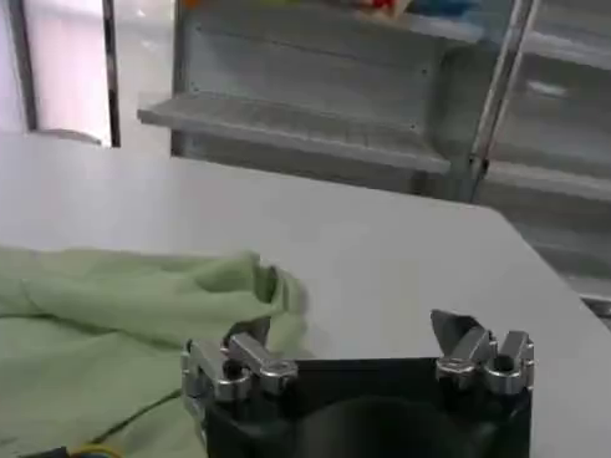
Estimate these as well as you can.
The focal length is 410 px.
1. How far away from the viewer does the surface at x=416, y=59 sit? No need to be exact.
Roughly 141 cm from the viewpoint.
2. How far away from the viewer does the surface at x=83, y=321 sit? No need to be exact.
Roughly 31 cm from the viewpoint.
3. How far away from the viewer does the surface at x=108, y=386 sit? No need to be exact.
Roughly 26 cm from the viewpoint.
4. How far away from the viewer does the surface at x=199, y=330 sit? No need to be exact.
Roughly 32 cm from the viewpoint.
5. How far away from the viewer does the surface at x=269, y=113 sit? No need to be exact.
Roughly 138 cm from the viewpoint.
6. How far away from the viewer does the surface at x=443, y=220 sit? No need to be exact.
Roughly 59 cm from the viewpoint.
